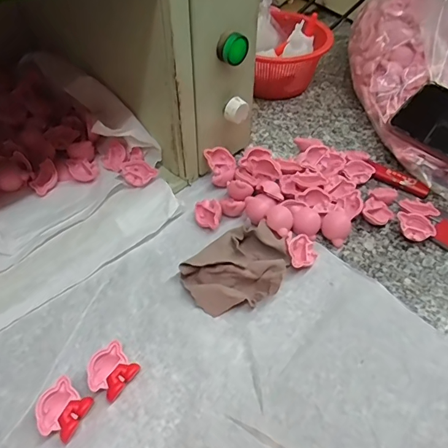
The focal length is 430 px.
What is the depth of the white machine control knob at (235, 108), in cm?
43.7
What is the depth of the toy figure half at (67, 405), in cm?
30.4
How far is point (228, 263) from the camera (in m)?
0.368
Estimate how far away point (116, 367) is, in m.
0.315
